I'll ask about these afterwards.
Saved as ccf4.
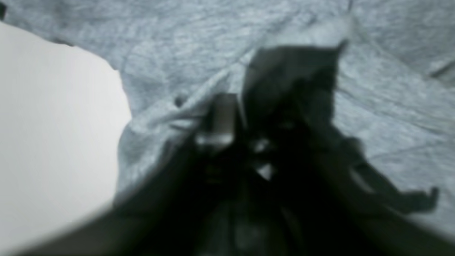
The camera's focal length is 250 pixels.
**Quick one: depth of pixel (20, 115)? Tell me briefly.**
The distance from the camera to pixel (20, 115) is 0.195 meters.

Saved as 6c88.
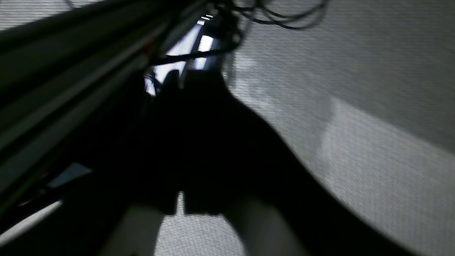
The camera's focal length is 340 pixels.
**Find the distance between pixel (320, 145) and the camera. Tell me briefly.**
The picture puts pixel (320, 145) at a depth of 0.708 meters.

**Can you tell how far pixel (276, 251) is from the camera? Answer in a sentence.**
The estimated depth of pixel (276, 251) from the camera is 0.069 meters.

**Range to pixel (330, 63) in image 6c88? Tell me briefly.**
Pixel (330, 63) in image 6c88 sits 0.619 meters from the camera.

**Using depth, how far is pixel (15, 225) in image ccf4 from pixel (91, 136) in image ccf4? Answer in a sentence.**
The estimated distance from pixel (91, 136) in image ccf4 to pixel (15, 225) in image ccf4 is 0.101 meters.

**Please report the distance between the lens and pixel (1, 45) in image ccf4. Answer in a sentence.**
The camera sees pixel (1, 45) in image ccf4 at a depth of 0.184 meters.

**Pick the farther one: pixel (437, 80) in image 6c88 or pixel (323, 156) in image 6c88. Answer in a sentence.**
As for pixel (437, 80) in image 6c88 and pixel (323, 156) in image 6c88, the farther away is pixel (323, 156) in image 6c88.

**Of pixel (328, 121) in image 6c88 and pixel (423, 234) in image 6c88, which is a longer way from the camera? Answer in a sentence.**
Comparing pixel (328, 121) in image 6c88 with pixel (423, 234) in image 6c88, the object at greater depth is pixel (423, 234) in image 6c88.

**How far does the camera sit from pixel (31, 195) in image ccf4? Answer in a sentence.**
The camera is separated from pixel (31, 195) in image ccf4 by 0.209 meters.

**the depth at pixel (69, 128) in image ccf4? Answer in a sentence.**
Relative to the camera, pixel (69, 128) in image ccf4 sits at a depth of 0.196 meters.

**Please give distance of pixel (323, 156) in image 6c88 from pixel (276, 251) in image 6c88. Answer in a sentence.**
A string stretched from pixel (323, 156) in image 6c88 to pixel (276, 251) in image 6c88 would measure 0.676 meters.

